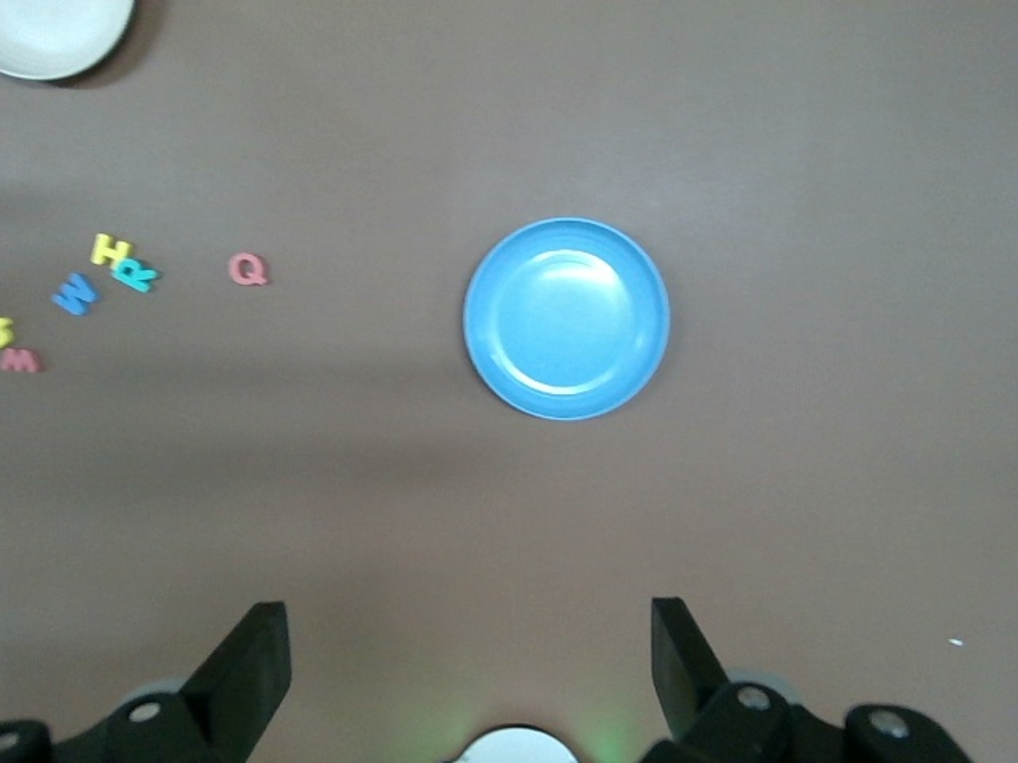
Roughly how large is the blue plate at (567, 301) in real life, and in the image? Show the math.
True size: about 19.8 cm
Opposite edges: (465, 318), (668, 318)
Size in the image = 668 - 465 = 203 px
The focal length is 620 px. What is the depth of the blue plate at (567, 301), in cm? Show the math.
Depth = focal length * true size / size in the image = 620 * 19.8 / 203 = 60.5 cm
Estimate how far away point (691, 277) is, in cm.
61.2
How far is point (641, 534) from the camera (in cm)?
66.3
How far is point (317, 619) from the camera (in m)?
0.690
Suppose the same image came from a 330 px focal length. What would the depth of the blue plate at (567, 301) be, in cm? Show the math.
Depth = focal length * true size / size in the image = 330 * 19.8 / 203 = 32.2 cm
